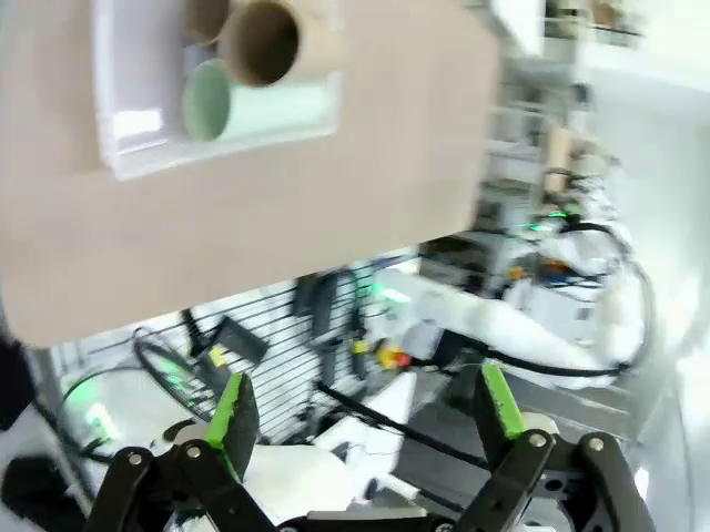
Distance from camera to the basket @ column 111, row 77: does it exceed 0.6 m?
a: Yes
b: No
b
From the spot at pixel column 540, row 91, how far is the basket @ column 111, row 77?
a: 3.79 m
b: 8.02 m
a
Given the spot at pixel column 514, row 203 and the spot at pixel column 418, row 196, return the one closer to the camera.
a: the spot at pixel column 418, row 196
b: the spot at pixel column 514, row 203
a
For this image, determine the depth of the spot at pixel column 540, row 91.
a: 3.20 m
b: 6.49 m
a
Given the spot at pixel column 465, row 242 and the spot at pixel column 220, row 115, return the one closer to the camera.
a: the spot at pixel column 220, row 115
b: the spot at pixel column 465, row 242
a
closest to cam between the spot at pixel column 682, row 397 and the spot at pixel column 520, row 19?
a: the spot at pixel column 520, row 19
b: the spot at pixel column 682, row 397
a
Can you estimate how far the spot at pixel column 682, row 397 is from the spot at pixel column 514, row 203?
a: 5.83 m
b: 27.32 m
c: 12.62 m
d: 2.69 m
d
